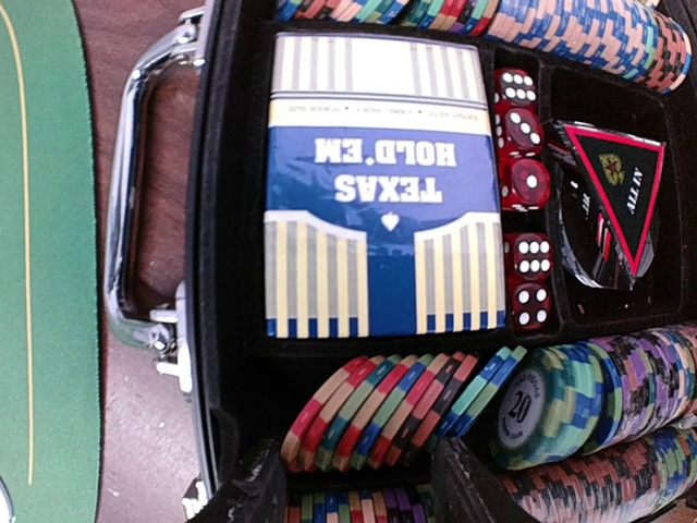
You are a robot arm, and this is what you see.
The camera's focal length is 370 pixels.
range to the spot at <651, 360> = 9.2 cm
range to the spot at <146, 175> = 11.6 cm
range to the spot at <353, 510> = 9.0 cm
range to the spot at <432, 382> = 9.1 cm
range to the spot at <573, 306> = 12.4 cm
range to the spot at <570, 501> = 8.7 cm
